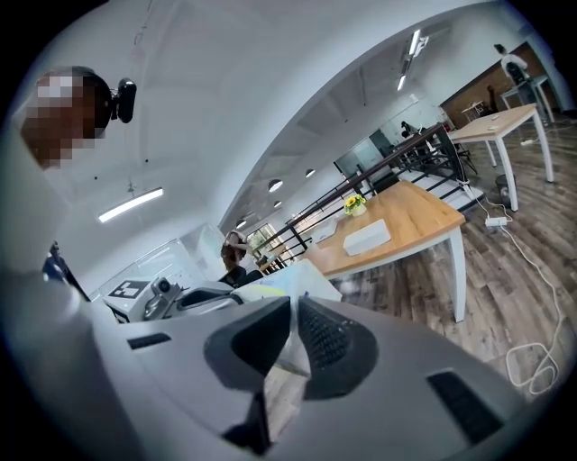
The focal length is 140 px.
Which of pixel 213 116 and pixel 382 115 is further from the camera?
pixel 382 115

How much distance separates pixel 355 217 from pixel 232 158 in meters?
2.43

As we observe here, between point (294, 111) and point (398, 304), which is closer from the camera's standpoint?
point (398, 304)

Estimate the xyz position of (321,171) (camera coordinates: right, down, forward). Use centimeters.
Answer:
(138.3, -283.2, 638.9)

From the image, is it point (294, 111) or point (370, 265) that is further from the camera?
point (294, 111)

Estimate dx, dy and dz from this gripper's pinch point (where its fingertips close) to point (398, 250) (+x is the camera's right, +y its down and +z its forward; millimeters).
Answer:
(415, 33, 341)

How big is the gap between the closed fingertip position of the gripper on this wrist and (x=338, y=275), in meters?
0.62

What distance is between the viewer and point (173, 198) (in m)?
2.73

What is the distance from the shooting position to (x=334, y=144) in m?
5.44

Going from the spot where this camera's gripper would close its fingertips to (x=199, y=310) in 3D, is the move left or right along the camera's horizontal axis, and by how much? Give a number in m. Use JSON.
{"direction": "left", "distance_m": 0.098}

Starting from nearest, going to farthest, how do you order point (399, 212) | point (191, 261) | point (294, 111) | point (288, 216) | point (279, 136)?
point (399, 212) < point (294, 111) < point (279, 136) < point (191, 261) < point (288, 216)

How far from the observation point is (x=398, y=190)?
904 mm

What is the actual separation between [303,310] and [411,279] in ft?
4.67

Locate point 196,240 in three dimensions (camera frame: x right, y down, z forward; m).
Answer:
(-2.495, 0.317, 3.053)

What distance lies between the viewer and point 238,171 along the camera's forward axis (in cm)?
236.1

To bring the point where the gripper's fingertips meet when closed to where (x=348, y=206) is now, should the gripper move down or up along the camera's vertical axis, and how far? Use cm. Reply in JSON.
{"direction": "up", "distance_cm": 23.0}

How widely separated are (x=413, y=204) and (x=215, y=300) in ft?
2.91

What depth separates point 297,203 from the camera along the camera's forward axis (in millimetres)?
7218

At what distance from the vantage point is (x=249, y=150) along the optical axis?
81.29 inches

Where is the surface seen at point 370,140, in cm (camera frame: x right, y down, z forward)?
(344.8, -395.1, 495.7)

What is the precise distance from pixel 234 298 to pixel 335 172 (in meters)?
6.93

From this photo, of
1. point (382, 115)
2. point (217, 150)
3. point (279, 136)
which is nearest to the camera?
point (279, 136)

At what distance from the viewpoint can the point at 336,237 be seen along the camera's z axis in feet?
3.25

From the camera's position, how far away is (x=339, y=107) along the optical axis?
12.429ft

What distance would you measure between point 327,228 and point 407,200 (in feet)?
2.02

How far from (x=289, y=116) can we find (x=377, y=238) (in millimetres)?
1871

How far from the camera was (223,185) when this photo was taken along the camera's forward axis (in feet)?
9.07
